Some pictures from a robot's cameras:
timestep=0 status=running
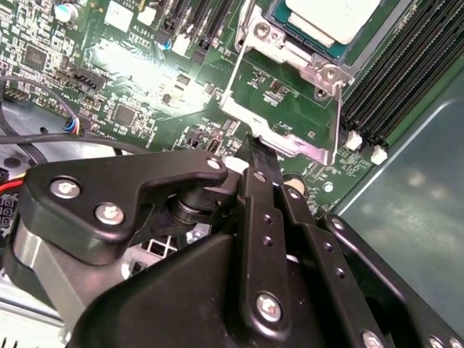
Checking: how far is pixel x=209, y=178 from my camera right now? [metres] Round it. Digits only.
0.11
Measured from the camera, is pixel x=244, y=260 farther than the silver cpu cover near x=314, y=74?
no
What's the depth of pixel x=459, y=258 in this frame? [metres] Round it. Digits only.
0.24
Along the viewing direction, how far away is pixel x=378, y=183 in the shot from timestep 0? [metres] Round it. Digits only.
0.21
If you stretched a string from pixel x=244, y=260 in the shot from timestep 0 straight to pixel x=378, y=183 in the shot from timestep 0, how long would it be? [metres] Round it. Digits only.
0.17
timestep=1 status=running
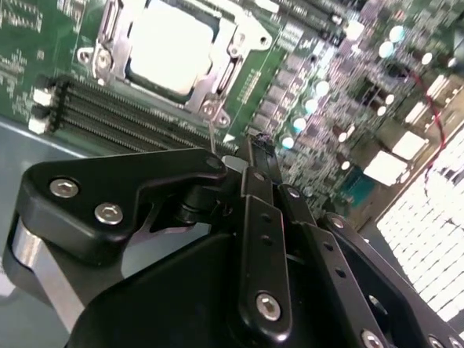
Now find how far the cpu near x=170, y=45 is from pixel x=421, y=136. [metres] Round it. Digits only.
0.16
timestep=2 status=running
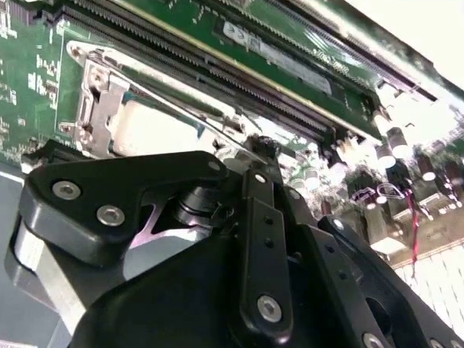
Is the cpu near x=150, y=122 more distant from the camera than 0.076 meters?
yes
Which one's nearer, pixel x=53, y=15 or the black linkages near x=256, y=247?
black linkages near x=256, y=247
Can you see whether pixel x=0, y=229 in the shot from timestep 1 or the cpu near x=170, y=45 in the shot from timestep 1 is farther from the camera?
cpu near x=170, y=45 in the shot from timestep 1
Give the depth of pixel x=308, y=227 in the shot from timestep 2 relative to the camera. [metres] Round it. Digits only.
0.10
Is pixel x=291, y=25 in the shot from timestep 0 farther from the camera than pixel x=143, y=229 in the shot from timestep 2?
yes
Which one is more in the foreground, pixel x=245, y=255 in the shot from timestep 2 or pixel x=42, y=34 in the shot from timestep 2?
pixel x=245, y=255 in the shot from timestep 2
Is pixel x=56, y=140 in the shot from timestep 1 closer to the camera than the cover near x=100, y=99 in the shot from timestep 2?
no
